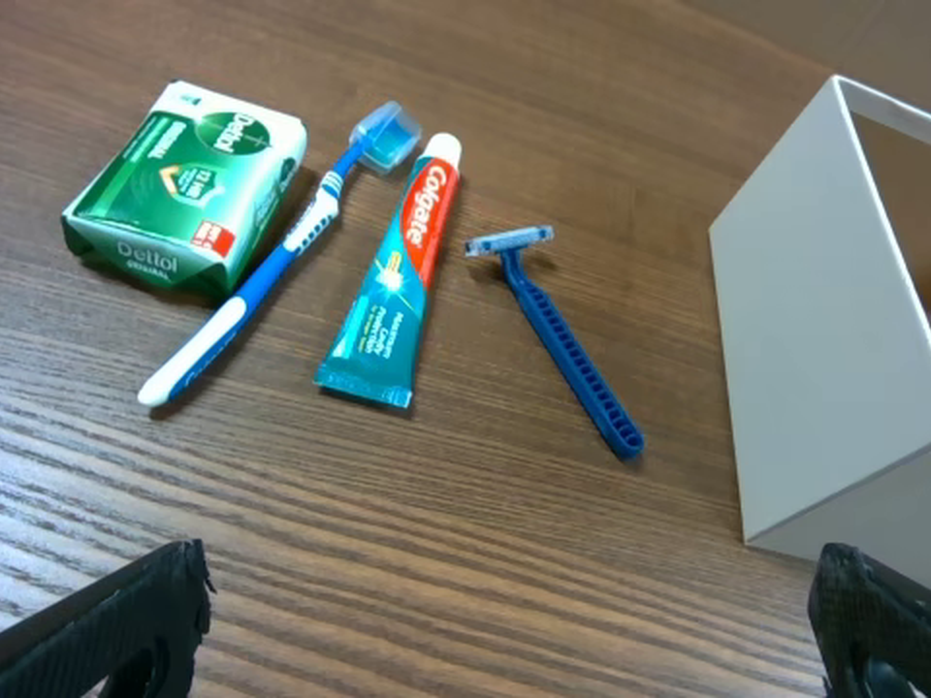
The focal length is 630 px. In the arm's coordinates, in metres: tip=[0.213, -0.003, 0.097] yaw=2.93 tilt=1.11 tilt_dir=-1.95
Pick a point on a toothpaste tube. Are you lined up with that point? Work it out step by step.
Toothpaste tube: at (371, 359)
Spot straight below the gripper: (389, 680)
Gap right in the image ≈ -0.020 m
Gap up in the image ≈ 0.103 m
Image right, in the arm's axes = (cos(yaw), sin(yaw)) = (cos(2.93), sin(2.93)) = (-0.978, 0.210)
Image up, in the arm's axes = (-sin(yaw), cos(yaw)) = (-0.210, -0.978)
Move = gap right × image right + gap up × image up = -0.020 × (-0.978, 0.210) + 0.103 × (-0.210, -0.978) = (-0.002, -0.105) m
Target = tip + move = (0.213, -0.003) + (-0.002, -0.105) = (0.211, -0.108) m
Distance to move = √((-0.002)² + (-0.105)²) = 0.105 m
Lined up (within 0.02 m)? 0.105 ≥ 0.02, so no
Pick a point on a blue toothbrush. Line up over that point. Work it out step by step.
Blue toothbrush: at (385, 136)
Spot straight below the gripper: (389, 680)
Gap right in the image ≈ -0.032 m
Gap up in the image ≈ 0.228 m
Image right, in the arm's axes = (cos(yaw), sin(yaw)) = (cos(2.93), sin(2.93)) = (-0.978, 0.210)
Image up, in the arm's axes = (-sin(yaw), cos(yaw)) = (-0.210, -0.978)
Move = gap right × image right + gap up × image up = -0.032 × (-0.978, 0.210) + 0.228 × (-0.210, -0.978) = (-0.017, -0.230) m
Target = tip + move = (0.213, -0.003) + (-0.017, -0.230) = (0.196, -0.233) m
Distance to move = √((-0.017)² + (-0.230)²) = 0.231 m
Lined up already (within 0.02 m)? 0.231 ≥ 0.02, so no
